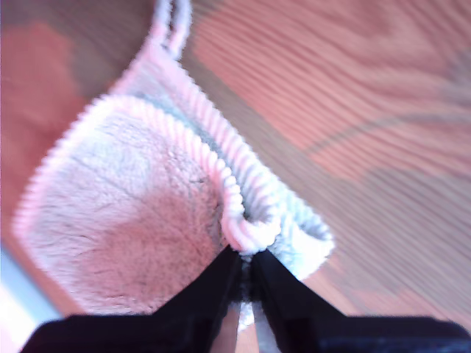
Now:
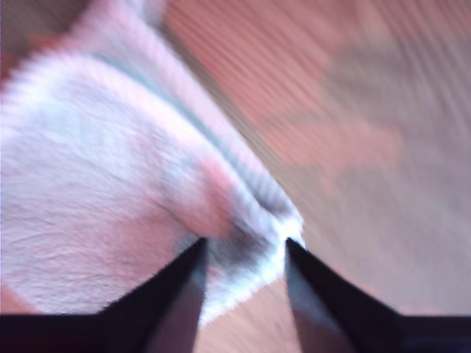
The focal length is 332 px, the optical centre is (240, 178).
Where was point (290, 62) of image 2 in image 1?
[322, 78]
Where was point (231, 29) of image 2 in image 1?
[262, 54]
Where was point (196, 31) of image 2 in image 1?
[229, 61]
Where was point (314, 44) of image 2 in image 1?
[346, 56]
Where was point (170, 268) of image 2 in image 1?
on the gripper
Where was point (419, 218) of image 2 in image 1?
out of view
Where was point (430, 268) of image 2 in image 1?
out of view
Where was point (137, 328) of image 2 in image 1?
on the gripper
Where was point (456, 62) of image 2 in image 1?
out of view
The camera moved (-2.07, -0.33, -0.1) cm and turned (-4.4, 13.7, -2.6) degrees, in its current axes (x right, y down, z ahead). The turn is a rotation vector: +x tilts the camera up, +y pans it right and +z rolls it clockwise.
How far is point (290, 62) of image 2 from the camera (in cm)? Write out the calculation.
Match in image 1: (322, 78)
Lens distortion: small
Corrected for the turn = (322, 78) rotated by (4.4, -13.7, 2.6) degrees = (247, 55)
Parallax in x = 247 − 290 = -43 px
Pixels from centre = 247 − 240 = 7 px
Depth = (focal length × move right − pixels from centre × move ahead) ÷ parallax = (332 × (-2.07) − 7 × (-0.1)) ÷ (-43) = (-687.24 − (-0.7)) ÷ (-43) = -686.54 ÷ (-43) = 16.0 cm
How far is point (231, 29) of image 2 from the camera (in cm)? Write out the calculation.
Match in image 1: (262, 54)
Lens distortion: small
Corrected for the turn = (262, 54) rotated by (4.4, -13.7, 2.6) degrees = (188, 22)
Parallax in x = 188 − 231 = -43 px
Pixels from centre = 188 − 240 = -52 px
Depth = (focal length × move right − pixels from centre × move ahead) ÷ parallax = (332 × (-2.07) − (-52) × (-0.1)) ÷ (-43) = (-687.24 − 5.2) ÷ (-43) = -692.44 ÷ (-43) = 16.1 cm
